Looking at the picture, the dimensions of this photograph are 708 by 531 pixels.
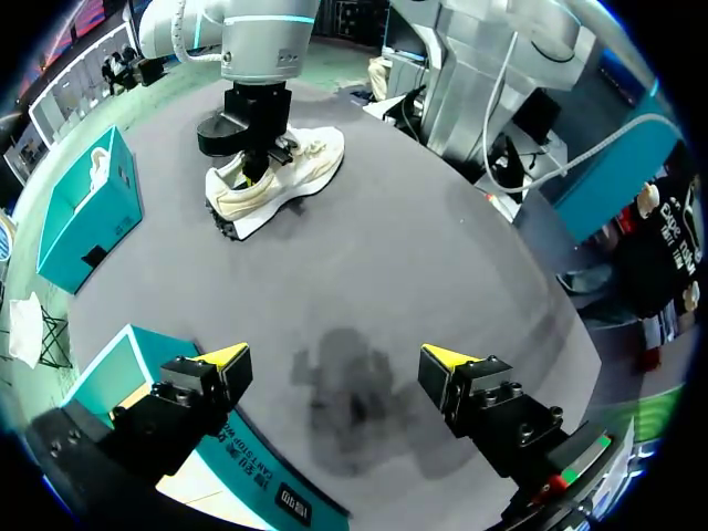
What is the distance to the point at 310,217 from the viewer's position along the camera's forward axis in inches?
15.23

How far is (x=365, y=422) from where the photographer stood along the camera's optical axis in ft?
0.875

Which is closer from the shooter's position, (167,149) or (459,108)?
(167,149)

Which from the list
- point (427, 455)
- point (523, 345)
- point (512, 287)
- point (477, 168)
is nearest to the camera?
point (427, 455)

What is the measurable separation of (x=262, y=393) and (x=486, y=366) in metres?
0.295

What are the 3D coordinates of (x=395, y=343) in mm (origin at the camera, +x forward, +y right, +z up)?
(315, 70, -112)

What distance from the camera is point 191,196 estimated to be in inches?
15.41

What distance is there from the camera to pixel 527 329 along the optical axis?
0.334 meters

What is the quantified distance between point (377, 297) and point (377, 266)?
0.050m

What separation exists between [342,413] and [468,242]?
357 mm

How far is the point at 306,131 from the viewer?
380 millimetres

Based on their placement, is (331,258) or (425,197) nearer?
(331,258)

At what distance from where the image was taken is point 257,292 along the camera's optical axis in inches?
12.92

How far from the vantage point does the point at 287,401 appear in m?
0.271

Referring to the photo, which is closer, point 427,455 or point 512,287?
point 427,455

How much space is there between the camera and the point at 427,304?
1.119ft

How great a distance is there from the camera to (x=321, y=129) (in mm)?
402

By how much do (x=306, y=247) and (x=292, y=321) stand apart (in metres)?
0.118

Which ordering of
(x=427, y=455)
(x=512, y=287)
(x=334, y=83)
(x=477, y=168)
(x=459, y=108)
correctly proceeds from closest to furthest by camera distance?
(x=427, y=455)
(x=512, y=287)
(x=459, y=108)
(x=477, y=168)
(x=334, y=83)

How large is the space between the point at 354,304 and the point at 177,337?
286 mm

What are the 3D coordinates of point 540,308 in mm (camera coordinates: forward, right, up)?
(352, 398, -89)

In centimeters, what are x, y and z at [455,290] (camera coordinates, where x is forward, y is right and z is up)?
(35.4, 17.9, -4.2)

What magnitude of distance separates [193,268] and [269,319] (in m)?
0.165
